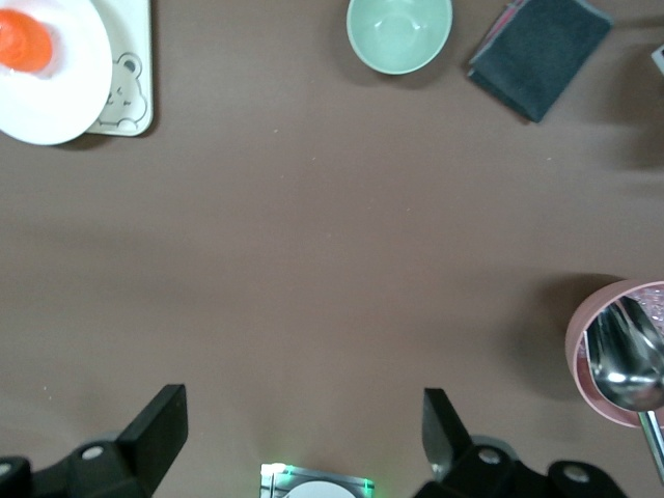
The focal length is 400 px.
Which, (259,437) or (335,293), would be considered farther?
(259,437)

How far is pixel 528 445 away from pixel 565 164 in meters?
0.438

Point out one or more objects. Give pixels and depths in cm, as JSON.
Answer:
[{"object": "plate", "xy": [74, 83], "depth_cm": 56.8}, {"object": "orange", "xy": [24, 43], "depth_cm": 51.2}]

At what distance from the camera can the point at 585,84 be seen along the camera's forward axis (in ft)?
1.673

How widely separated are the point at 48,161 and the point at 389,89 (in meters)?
0.522

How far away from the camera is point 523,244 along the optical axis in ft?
1.850

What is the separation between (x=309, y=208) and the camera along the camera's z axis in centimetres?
58.4

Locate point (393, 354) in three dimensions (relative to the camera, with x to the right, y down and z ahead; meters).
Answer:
(0.092, 0.161, 0.623)

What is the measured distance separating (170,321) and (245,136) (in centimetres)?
31.9

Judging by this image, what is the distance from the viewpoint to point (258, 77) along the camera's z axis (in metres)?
0.549

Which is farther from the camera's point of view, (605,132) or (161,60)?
(161,60)

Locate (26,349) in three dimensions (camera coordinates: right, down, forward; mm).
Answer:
(-534, 170, 688)

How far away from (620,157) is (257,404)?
25.55 inches

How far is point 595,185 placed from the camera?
0.536m

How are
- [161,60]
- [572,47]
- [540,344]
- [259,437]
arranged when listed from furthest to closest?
[259,437]
[540,344]
[161,60]
[572,47]

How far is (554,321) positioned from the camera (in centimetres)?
58.4

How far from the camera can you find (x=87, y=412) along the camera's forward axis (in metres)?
0.707

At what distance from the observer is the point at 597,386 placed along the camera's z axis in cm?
51.4
